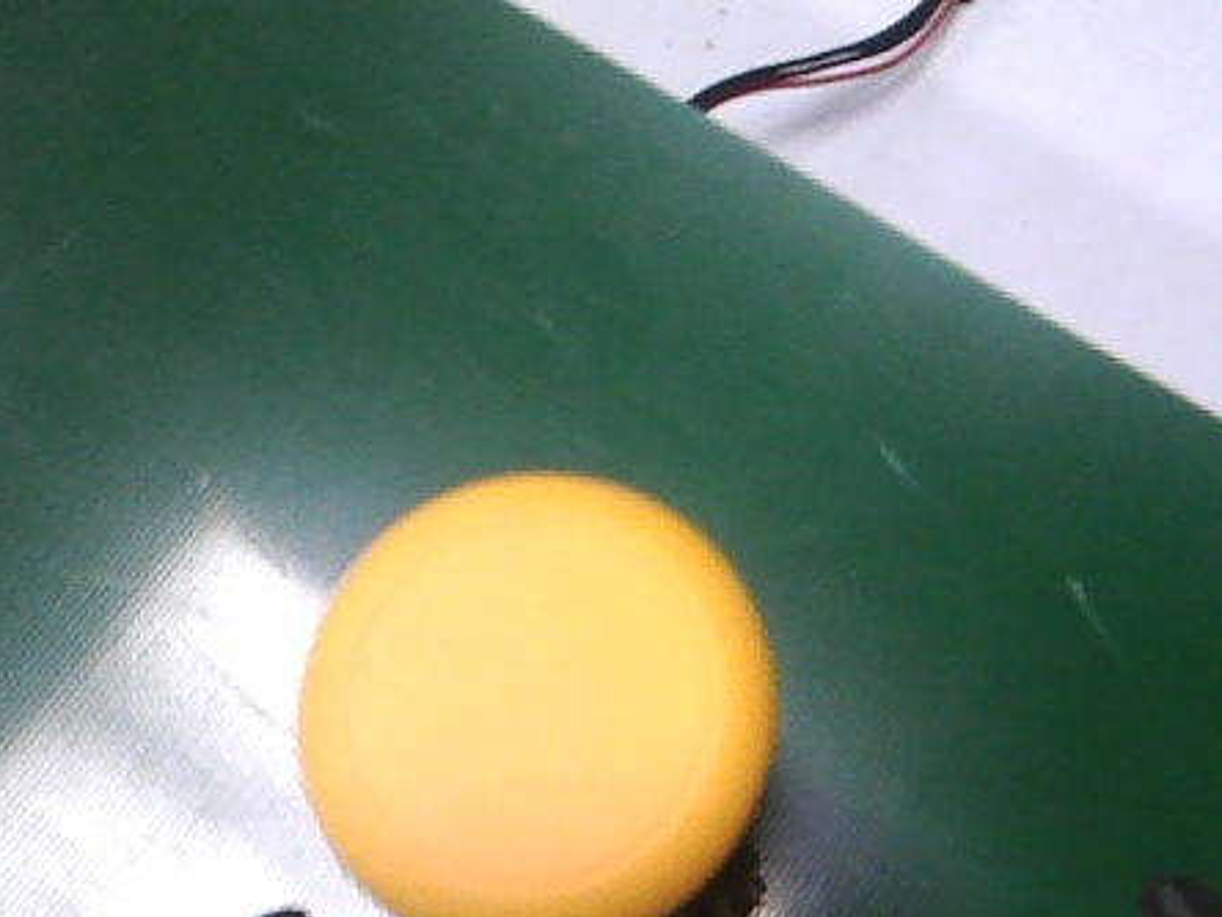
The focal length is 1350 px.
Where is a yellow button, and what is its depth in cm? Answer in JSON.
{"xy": [543, 689], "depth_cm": 10.8}
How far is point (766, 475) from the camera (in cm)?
18.9
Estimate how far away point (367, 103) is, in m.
0.203
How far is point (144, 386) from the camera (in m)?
0.192
